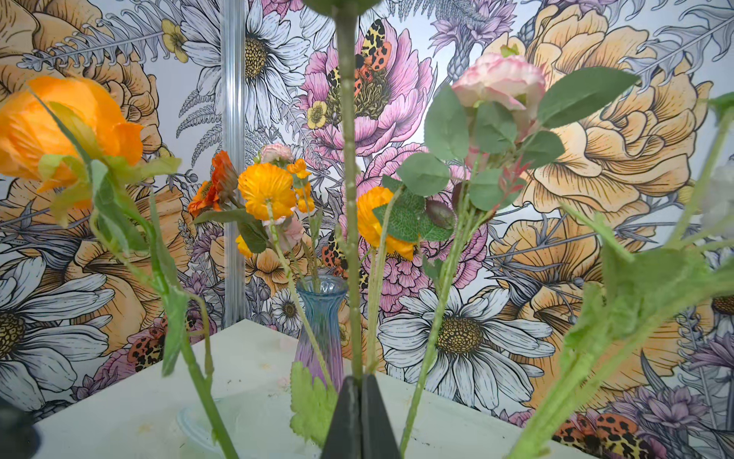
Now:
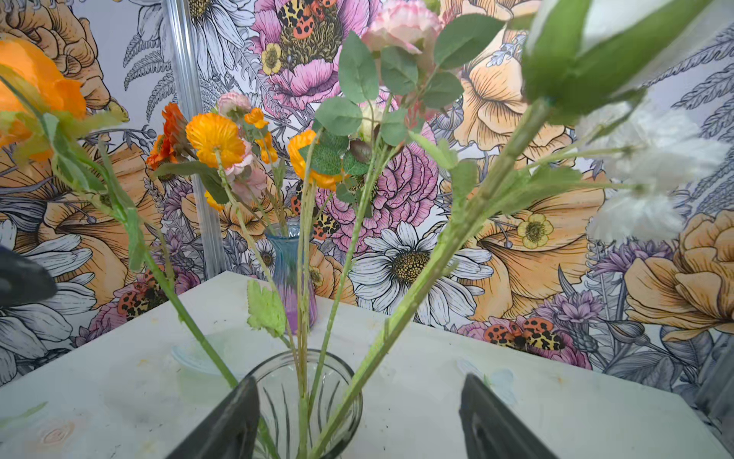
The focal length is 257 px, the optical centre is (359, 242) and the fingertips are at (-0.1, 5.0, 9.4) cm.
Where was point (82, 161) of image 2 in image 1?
[127, 214]
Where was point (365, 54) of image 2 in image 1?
[457, 108]
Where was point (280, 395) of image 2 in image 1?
out of view
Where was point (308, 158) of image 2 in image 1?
[385, 221]
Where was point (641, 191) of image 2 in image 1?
out of view
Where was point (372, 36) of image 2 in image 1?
[465, 90]
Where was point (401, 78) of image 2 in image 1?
[496, 135]
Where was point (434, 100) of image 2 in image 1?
[529, 160]
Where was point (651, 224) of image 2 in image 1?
out of view
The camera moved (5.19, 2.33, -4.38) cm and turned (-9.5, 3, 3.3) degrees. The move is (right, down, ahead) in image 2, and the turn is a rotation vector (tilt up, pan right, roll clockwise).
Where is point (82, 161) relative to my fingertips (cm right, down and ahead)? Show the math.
In image 1: (127, 214)
Lens distortion: small, but non-square pixels can throw off triangulation
Depth ≈ 17.4 cm
Right of the camera ≈ -18.8 cm
Down from the camera ≈ -5.2 cm
Offset = (right, down, depth) − fingertips = (-18.8, -5.2, 17.4) − (-0.1, 5.0, 9.4) = (-18.7, -10.2, 8.0) cm
Between the fingers? no
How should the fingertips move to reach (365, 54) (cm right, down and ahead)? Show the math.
In image 1: (457, 108)
Lens distortion: small
With the camera's turn undone = (457, 108) rotated by (9.5, -3, -3.3) degrees = (442, 46)
Parallax in x = 442 − 365 = 77 px
Pixels from centre = 442 − 359 = 83 px
Depth = (focal length × move right − pixels from centre × move ahead) ÷ parallax = (257 × 5.19 − 83 × (-4.38)) ÷ 77 = (1333.83 − (-363.54)) ÷ 77 = 1697.37 ÷ 77 = 22.0 cm
Right of the camera ≈ 0.5 cm
Down from the camera ≈ -15.2 cm
Offset = (right, down, depth) − fingertips = (0.5, -15.2, 22.0) − (-0.1, 5.0, 9.4) = (0.6, -20.2, 12.6) cm
Between the fingers? no
